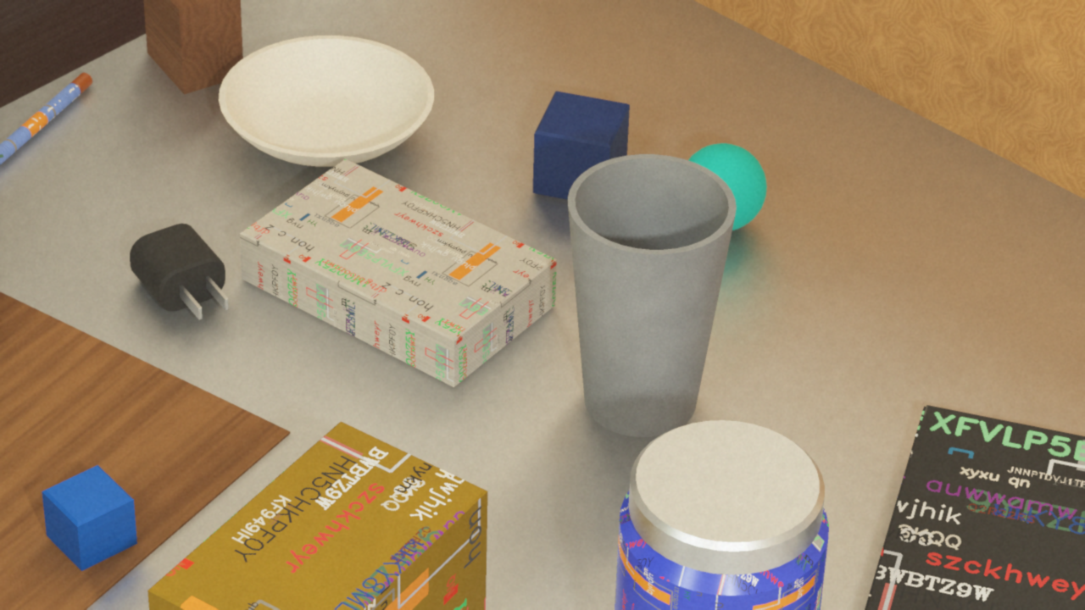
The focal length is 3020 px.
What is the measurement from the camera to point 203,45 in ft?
4.707

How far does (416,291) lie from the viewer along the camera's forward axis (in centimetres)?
128.7

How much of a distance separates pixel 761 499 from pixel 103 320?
0.381 m

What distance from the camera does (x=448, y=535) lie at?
3.625 ft

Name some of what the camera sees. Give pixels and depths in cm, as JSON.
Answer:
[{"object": "cup", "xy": [644, 290], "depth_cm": 119.9}, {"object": "bowl", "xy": [326, 99], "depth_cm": 143.8}]

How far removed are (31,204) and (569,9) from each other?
30.0cm

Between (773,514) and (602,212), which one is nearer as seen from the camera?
(773,514)

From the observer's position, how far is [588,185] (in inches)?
48.32

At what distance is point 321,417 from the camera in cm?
126.2

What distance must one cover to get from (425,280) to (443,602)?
210 millimetres

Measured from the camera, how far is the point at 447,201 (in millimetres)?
1383

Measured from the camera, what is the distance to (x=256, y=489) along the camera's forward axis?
1.226 m

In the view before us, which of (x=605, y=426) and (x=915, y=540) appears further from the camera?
(x=605, y=426)

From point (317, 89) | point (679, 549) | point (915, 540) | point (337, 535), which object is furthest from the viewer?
point (317, 89)

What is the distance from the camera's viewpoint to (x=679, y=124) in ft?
4.712

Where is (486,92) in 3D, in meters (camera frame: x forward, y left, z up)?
(1.453, 0.027, 0.102)

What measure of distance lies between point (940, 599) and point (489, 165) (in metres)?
0.357

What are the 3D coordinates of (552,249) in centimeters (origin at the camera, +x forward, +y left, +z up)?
(135.7, -0.4, 2.5)
